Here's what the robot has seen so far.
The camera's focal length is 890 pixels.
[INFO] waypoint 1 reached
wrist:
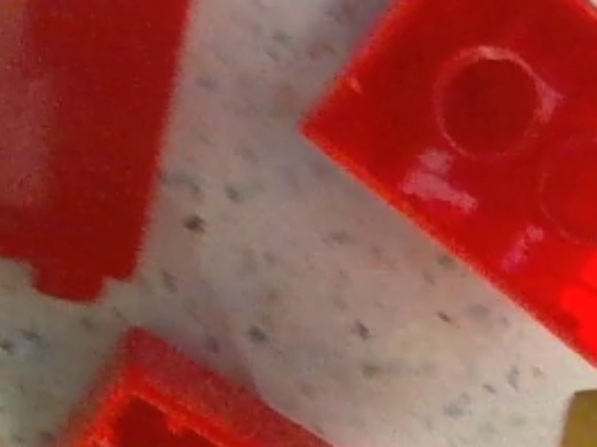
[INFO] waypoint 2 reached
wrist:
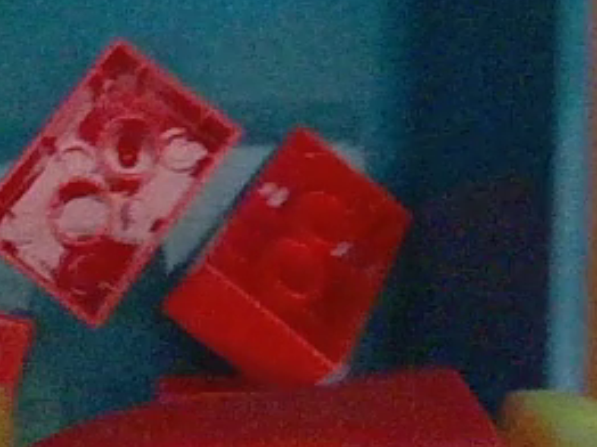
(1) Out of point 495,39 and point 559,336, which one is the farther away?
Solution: Probably point 495,39.
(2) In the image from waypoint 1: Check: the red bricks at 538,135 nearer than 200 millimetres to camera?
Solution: Yep.
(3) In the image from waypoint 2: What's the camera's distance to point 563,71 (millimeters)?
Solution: Estimated at 152 millimetres.
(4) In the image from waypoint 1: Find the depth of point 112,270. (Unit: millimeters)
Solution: 104 millimetres or so.
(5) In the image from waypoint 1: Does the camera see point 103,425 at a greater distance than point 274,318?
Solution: Nope.
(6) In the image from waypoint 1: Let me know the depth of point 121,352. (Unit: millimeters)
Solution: Its depth is about 115 millimetres.
